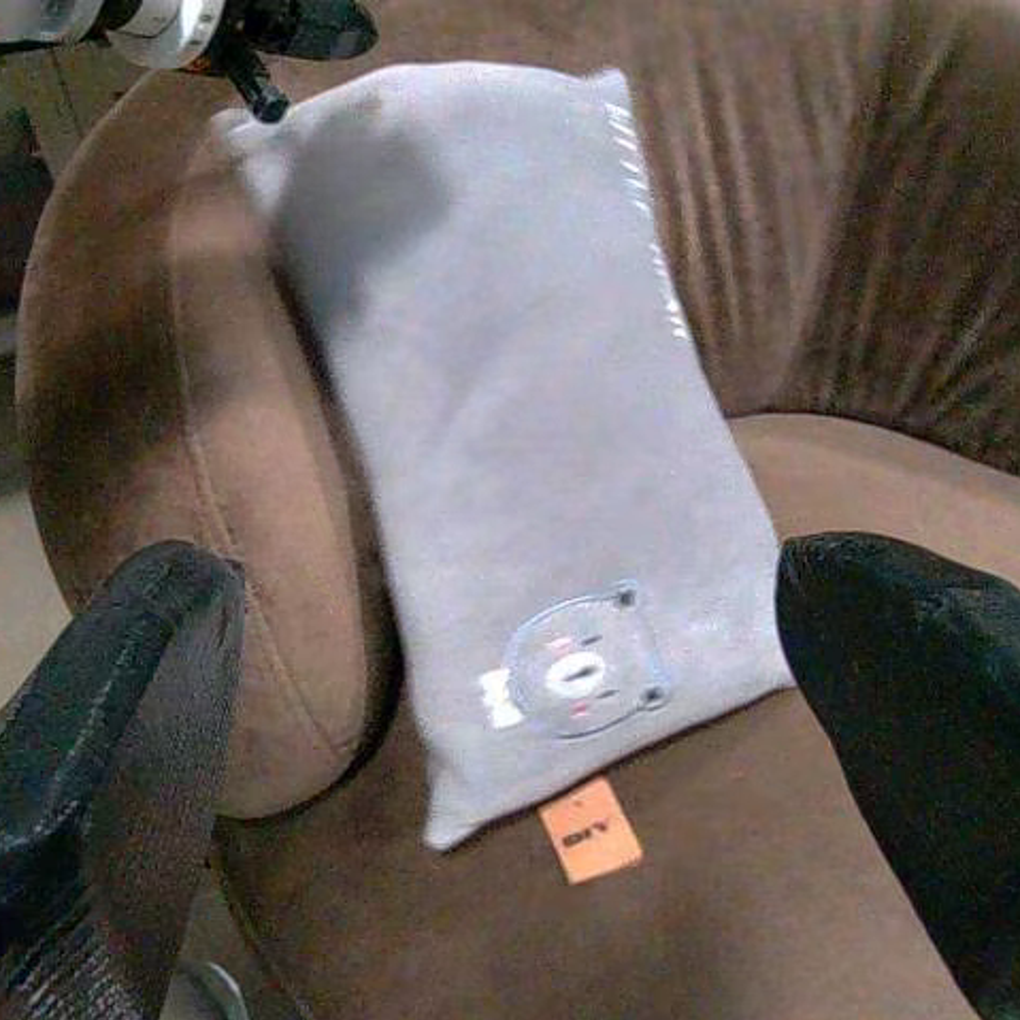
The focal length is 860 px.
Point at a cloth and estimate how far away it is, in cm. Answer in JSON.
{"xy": [580, 541], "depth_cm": 48.7}
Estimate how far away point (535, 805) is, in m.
0.45
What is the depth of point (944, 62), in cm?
58.9
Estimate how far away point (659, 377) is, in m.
0.51
